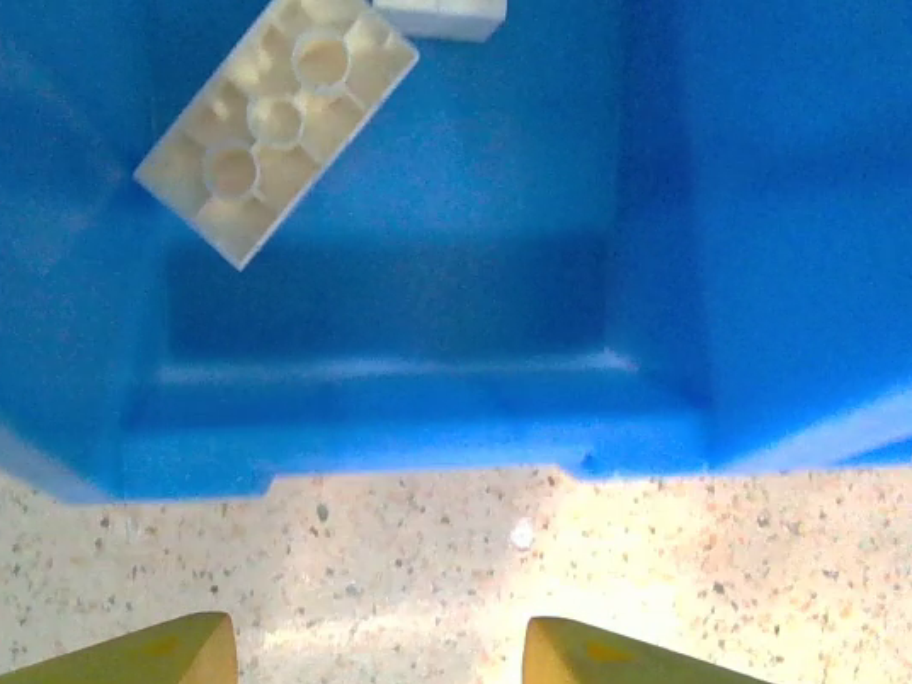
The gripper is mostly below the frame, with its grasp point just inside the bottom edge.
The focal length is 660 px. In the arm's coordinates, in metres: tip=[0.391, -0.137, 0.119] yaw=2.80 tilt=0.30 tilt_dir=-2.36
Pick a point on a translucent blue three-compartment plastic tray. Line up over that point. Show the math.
Translucent blue three-compartment plastic tray: pixel (387, 426)
Going straight down, the gripper lands at: (333, 453)
Error right in the picture ≈ 0.009 m
Error up in the picture ≈ 0.020 m
Picture right, in the arm's axes = (cos(yaw), sin(yaw)) = (cos(2.80), sin(2.80)) = (-0.942, 0.335)
Picture up, in the arm's axes = (-sin(yaw), cos(yaw)) = (-0.335, -0.942)
Move = error right * picture right + error up * picture up = 0.009 * (-0.942, 0.335) + 0.020 * (-0.335, -0.942) = (-0.015, -0.016) m
Goal = tip + move = (0.391, -0.137) + (-0.015, -0.016) = (0.376, -0.153) m
Length of the move = sqrt((-0.015)^2 + (-0.016)^2) = 0.022 m
Lined up already (within 0.02 m)? 0.022 >= 0.02, so no
